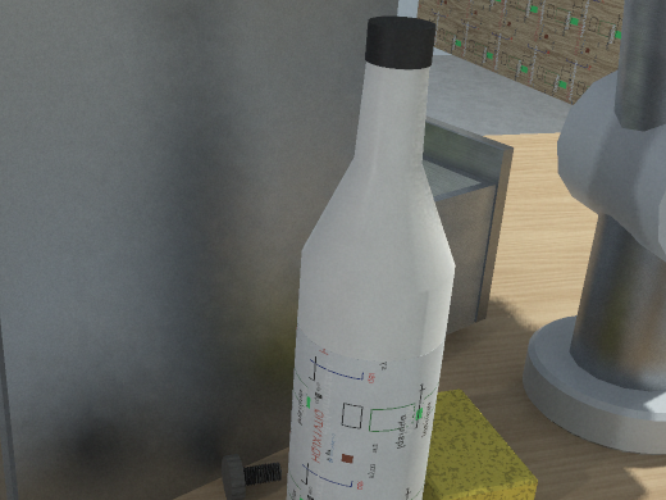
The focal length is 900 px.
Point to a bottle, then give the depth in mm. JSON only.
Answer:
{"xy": [370, 326], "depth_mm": 418}

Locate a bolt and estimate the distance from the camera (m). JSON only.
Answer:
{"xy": [247, 476], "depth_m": 0.545}

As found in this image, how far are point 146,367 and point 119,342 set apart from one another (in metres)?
0.03

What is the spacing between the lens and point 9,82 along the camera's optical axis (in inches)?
15.10

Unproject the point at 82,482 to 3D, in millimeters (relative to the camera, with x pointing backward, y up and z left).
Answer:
(-494, -130, 139)

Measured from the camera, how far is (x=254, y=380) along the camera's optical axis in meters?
0.56

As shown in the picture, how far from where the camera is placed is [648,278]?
600 millimetres

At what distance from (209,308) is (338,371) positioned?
0.11 meters

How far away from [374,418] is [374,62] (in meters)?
0.17

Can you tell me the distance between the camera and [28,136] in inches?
15.68

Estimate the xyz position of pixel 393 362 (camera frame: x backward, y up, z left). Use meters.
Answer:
(-0.428, -0.053, -0.029)

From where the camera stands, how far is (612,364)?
0.63 m

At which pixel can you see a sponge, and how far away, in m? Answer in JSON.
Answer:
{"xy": [471, 471], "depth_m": 0.549}

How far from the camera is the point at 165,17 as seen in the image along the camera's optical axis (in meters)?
0.42

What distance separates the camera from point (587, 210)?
103.5 centimetres

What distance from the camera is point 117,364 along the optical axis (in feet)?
1.57
